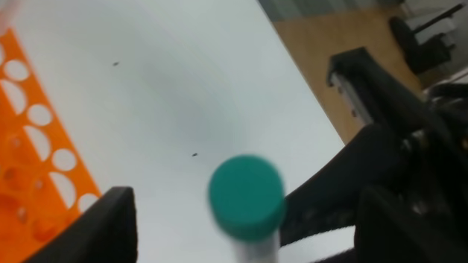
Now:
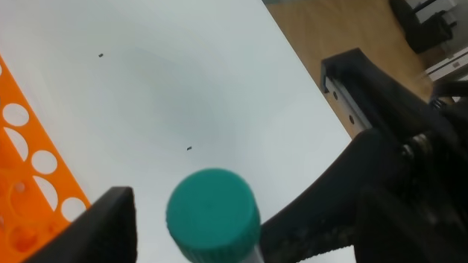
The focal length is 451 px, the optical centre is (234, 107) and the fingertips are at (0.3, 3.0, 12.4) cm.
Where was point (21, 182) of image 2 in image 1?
[40, 179]
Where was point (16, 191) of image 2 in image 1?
[36, 187]
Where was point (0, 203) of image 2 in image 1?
[21, 196]
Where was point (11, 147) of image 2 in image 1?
[33, 146]
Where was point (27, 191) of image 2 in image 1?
[46, 187]
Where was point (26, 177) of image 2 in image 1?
[46, 174]
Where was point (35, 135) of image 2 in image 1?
[57, 134]
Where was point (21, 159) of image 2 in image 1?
[42, 157]
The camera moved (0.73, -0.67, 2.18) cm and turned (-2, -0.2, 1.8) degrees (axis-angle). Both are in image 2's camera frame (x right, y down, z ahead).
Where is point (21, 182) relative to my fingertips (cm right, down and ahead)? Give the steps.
Match in image 1: (40, 179)
Lens distortion: small
With the camera's turn undone = (40, 179) rotated by (2, 0.2, -1.8) degrees = (45, 169)
Parallax in x = 45 - 21 = 24 px
Pixels from centre = 45 - 234 = -189 px
Depth = (focal length * move right - pixels from centre * move ahead) / parallax = (451 * 0.73 - (-189) * 2.18) / 24 = (329.23 - (-412.02)) / 24 = 741.25 / 24 = 30.9 cm
Right of the camera ≈ -14.4 cm
Down from the camera ≈ 5.1 cm
From the fingertips = (right, down, depth) - fingertips = (-14.4, 5.1, 30.9) - (0.3, 3.0, 12.4) = (-14.7, 2.1, 18.5) cm
Would the fingertips close on that exact spot? no
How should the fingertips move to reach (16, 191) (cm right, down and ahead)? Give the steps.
Match in image 1: (36, 187)
Lens distortion: small
With the camera's turn undone = (36, 187) rotated by (2, 0.2, -1.8) degrees = (41, 177)
Parallax in x = 41 - 16 = 25 px
Pixels from centre = 41 - 234 = -193 px
Depth = (focal length * move right - pixels from centre * move ahead) / parallax = (451 * 0.73 - (-193) * 2.18) / 25 = (329.23 - (-420.74)) / 25 = 749.97 / 25 = 30.0 cm
Right of the camera ≈ -14.3 cm
Down from the camera ≈ 5.5 cm
From the fingertips = (right, down, depth) - fingertips = (-14.3, 5.5, 30.0) - (0.3, 3.0, 12.4) = (-14.6, 2.5, 17.6) cm
Would the fingertips close on that exact spot? no
